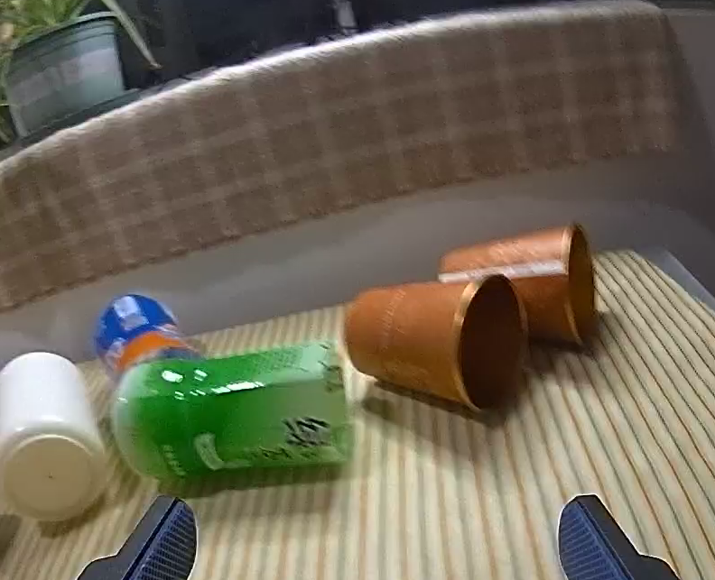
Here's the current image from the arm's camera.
How far does the spot at pixel (511, 45) sit from the spot at pixel (595, 158)? Give it in centimetres.

11.3

Can you estimate how far the spot at pixel (565, 27) is from the spot at pixel (598, 517)? Give it in centimetres.

38.5

The spot at pixel (426, 415) is how far from the camera? Give it in centimetres.

29.2

The spot at pixel (595, 158) closer than 20 cm to the lens?

No

So which is further, the spot at pixel (511, 45) or the spot at pixel (360, 222)?

spot at pixel (360, 222)

How far do you reckon the spot at pixel (215, 415) is from the spot at pixel (426, 415)? Give it in centimetres.

11.2

